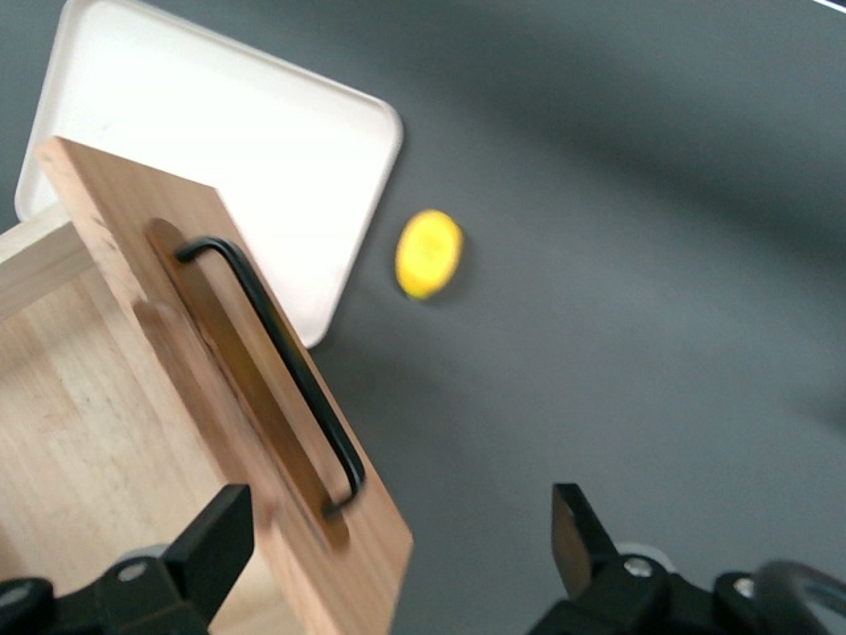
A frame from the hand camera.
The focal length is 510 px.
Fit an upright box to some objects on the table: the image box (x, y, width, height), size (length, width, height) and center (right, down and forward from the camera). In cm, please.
- yellow lemon: [395, 209, 68, 90]; [8.3, 5.9, 4.2]; [0.6, -6.2, 50.6] cm

